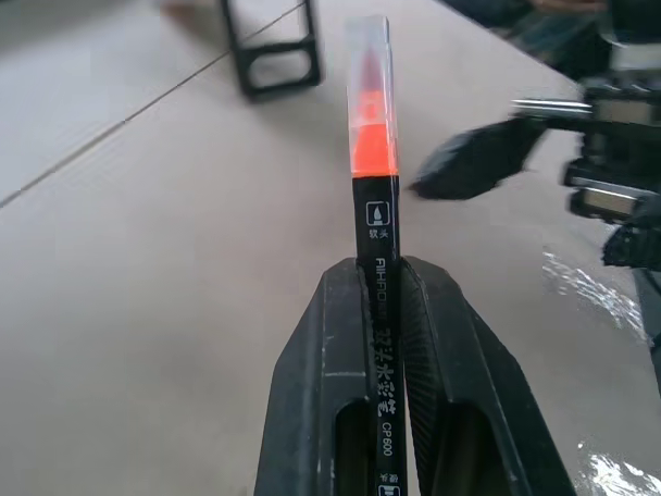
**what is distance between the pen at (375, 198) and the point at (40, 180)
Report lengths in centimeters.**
I get 18.4cm.

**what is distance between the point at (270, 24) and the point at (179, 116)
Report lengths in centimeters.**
I get 14.8cm.

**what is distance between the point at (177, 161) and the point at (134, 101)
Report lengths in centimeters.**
I get 5.1cm.

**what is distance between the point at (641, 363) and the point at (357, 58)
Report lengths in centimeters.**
I get 30.8cm.

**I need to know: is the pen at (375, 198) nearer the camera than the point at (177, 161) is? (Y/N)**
Y

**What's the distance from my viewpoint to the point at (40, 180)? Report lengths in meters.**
About 0.203m.

